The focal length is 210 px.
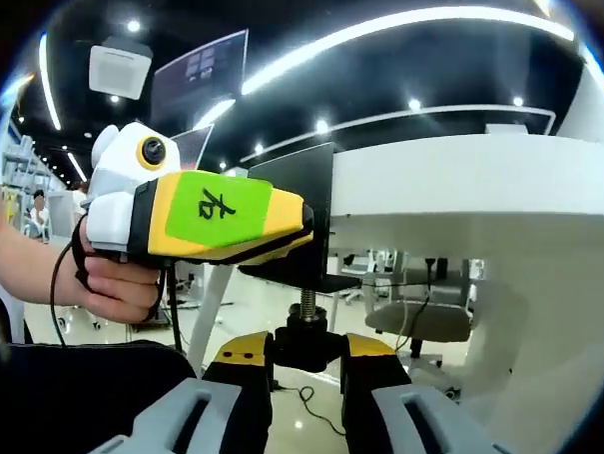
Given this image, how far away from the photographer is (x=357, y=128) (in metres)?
3.260

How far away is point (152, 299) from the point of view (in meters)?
0.124

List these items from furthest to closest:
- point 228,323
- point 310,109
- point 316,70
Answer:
1. point 310,109
2. point 316,70
3. point 228,323

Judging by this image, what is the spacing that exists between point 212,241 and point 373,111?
350.2cm

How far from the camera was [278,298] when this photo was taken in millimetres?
2698

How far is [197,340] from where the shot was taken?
0.538 meters

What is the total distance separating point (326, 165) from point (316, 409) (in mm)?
995

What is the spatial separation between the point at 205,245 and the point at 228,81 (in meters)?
0.899

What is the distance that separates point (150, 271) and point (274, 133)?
13.604 ft

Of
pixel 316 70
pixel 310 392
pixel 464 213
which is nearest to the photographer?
pixel 464 213

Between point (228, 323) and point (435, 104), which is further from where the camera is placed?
point (435, 104)

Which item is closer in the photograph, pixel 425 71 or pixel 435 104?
pixel 425 71

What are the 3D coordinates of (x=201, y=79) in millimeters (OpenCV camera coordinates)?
(-447, -647, 681)

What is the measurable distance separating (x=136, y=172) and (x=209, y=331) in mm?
593

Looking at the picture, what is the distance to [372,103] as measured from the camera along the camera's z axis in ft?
8.773

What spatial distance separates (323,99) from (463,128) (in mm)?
2354

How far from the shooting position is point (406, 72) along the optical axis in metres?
1.937

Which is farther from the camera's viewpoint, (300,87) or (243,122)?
(243,122)

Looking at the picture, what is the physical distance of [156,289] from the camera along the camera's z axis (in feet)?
0.425

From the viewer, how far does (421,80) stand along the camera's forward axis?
196.8 cm

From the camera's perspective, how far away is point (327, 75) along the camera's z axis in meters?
2.330

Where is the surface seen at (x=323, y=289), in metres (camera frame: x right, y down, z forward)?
(0.008, 0.022, 0.071)

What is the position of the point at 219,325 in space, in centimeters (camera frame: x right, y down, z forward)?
(-72.5, 84.6, 158.8)
